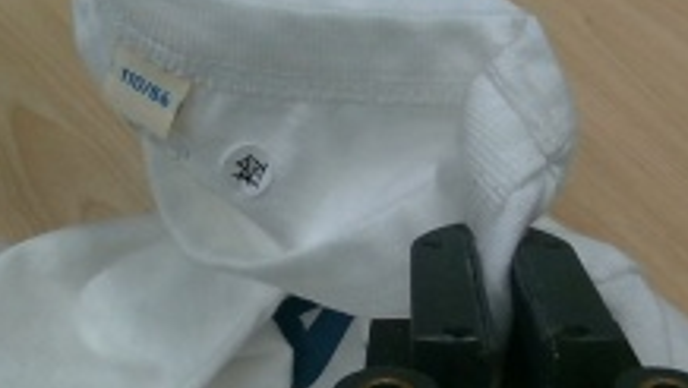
How much farther away does the surface at (639, 11) sit than the surface at (598, 323)?
1: 8.1 cm
2: 42.2 cm
3: 14.1 cm
4: 24.4 cm
4

How much farther away does the surface at (683, 36) sit than the T-shirt seen at (77, 332)?
1: 10.8 cm
2: 3.2 cm
3: 5.9 cm
4: 19.7 cm
1

How much farther away does the surface at (55, 159) sit than the surface at (250, 263)?
1: 11.0 cm
2: 18.5 cm
1

How much farther away does the surface at (651, 206) sit than the size label seen at (146, 89)?
1: 5.3 cm
2: 11.6 cm
2

How far away does the surface at (112, 386) sit from the point where this was shot?
1: 5.8 cm
2: 3.2 cm
3: 19.3 cm
4: 10.6 cm
3

how far is the surface at (112, 386) from the size label seen at (146, 89) in real life
1: 4.9 cm
2: 2.5 cm
3: 9.7 cm
4: 1.3 cm
3

Distance between the T-shirt seen at (77, 332) and the surface at (683, 36) please
1: 28.2 cm
2: 41.1 cm
1

